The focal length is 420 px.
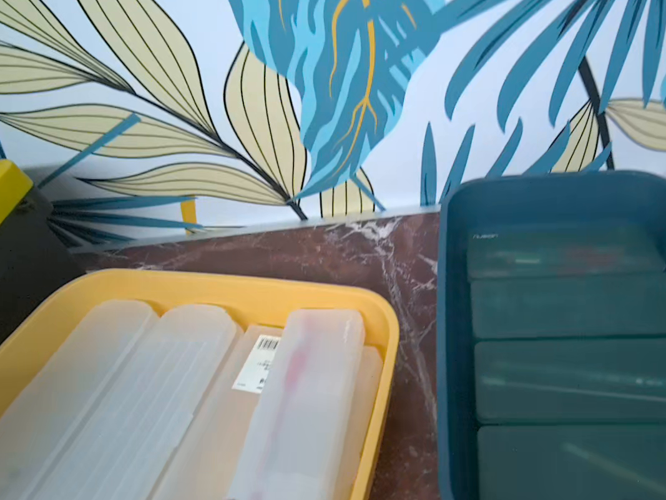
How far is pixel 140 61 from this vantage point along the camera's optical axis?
1.711ft

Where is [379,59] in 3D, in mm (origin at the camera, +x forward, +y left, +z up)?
(481, -56, 196)

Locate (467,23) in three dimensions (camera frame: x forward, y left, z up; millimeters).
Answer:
(444, -146, 225)

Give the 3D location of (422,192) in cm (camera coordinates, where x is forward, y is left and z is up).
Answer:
(57.5, -12.7, 7.4)

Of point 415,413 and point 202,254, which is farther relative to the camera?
point 202,254

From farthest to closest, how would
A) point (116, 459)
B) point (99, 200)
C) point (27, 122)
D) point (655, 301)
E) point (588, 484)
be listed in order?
point (99, 200), point (27, 122), point (116, 459), point (655, 301), point (588, 484)

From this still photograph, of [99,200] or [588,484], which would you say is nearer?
[588,484]

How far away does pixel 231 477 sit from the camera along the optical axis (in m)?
0.34

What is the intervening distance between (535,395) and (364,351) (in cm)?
15.0

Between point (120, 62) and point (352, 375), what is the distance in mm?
406

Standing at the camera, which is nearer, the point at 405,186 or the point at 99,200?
the point at 405,186

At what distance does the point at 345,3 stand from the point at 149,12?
0.20 meters

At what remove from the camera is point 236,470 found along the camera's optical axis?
31.3 centimetres

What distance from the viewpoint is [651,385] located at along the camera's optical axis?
0.28 meters

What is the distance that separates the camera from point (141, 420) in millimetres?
399

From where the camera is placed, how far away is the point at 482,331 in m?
0.36

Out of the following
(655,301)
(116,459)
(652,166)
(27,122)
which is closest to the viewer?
(655,301)

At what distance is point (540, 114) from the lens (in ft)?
1.60

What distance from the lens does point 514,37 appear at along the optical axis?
0.44 m

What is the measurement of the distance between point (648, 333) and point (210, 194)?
21.29 inches

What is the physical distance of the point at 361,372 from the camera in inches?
13.93

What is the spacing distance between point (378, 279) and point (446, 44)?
0.25 metres

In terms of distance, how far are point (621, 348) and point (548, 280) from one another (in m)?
0.09
